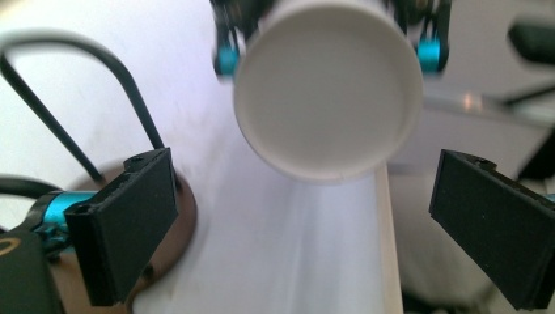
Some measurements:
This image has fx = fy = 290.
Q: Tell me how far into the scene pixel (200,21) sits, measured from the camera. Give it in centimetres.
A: 40.1 centimetres.
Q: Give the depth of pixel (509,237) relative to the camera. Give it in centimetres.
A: About 6.6 centimetres from the camera.
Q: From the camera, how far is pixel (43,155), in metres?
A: Roughly 0.252 metres.
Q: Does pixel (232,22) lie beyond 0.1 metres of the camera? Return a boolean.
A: true
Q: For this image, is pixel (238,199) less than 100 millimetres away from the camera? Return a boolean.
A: false
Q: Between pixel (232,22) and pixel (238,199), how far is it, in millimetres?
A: Approximately 134 millimetres.
